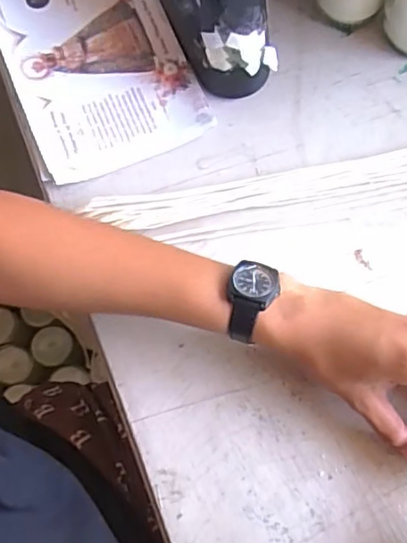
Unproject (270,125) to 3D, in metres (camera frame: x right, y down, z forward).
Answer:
(0.058, -0.120, 0.478)

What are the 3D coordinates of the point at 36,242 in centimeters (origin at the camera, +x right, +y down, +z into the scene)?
(-9.7, -1.5, 35.5)

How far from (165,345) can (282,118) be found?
0.213 m

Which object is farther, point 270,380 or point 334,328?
point 270,380

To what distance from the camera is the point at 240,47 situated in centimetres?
43.9

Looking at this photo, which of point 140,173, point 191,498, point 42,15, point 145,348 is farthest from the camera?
point 42,15

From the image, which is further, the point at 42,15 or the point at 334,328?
the point at 42,15

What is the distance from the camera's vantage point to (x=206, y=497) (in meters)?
0.381

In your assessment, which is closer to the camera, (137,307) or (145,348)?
(137,307)

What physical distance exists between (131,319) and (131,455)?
0.128m

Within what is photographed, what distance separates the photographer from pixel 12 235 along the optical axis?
0.353 metres

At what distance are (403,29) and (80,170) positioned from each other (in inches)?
11.44

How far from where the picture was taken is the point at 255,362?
16.19 inches

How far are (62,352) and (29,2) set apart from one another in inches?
24.14

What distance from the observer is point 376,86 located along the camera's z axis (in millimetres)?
485

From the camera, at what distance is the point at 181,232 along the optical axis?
1.462 ft

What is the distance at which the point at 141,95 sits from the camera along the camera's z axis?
496mm

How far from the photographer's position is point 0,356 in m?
1.046

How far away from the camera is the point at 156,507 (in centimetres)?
38.4

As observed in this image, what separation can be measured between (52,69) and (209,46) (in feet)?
0.490

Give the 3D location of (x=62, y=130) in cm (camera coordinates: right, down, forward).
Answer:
(-11.1, -11.2, 49.0)

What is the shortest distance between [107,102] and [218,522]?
0.343 m

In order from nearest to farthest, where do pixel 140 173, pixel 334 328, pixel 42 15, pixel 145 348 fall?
pixel 334 328 → pixel 145 348 → pixel 140 173 → pixel 42 15
